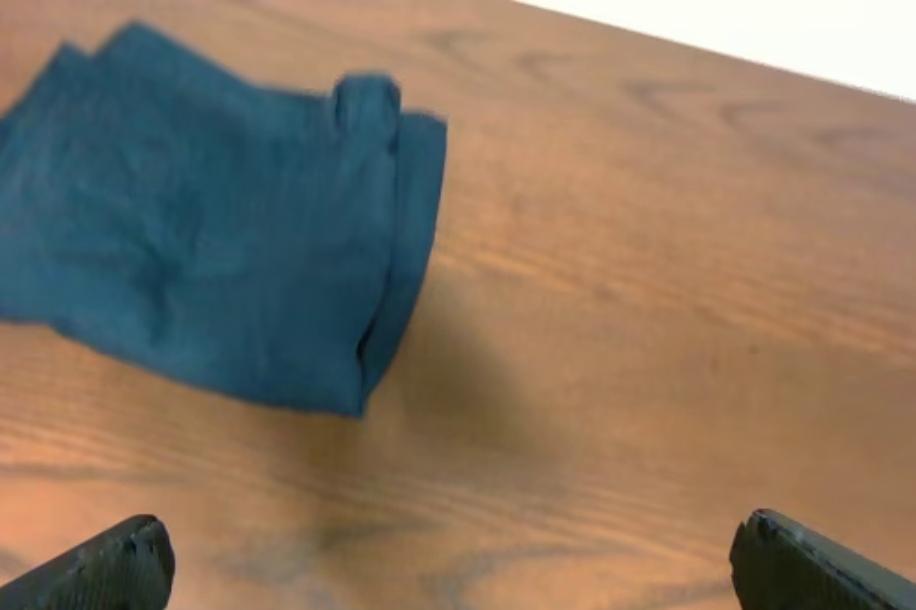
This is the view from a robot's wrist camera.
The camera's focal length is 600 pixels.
Determine how far the end effector tips are from the garment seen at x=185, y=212. I need it in inches. Number only. 14.0
